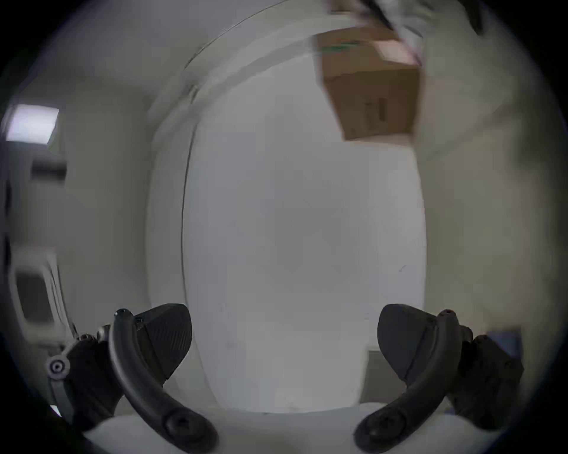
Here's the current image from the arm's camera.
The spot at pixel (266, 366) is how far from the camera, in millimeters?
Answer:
approx. 1394 millimeters
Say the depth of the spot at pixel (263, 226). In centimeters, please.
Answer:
approx. 140.6 centimeters
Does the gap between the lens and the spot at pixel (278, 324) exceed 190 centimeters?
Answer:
nope
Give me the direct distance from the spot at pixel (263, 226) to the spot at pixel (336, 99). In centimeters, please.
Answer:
approx. 107.5 centimeters
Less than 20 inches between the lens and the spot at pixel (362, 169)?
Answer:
nope
